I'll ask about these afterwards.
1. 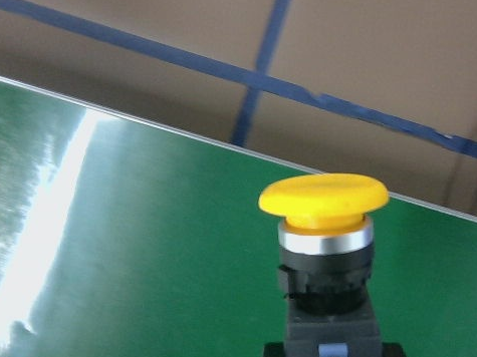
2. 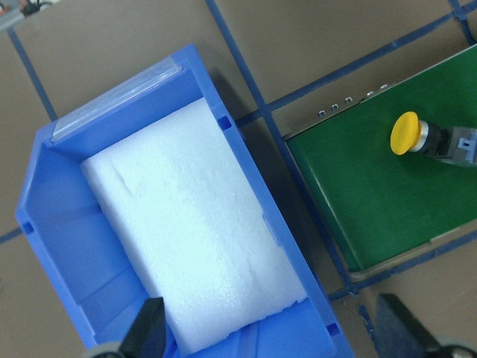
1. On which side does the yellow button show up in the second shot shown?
Right.
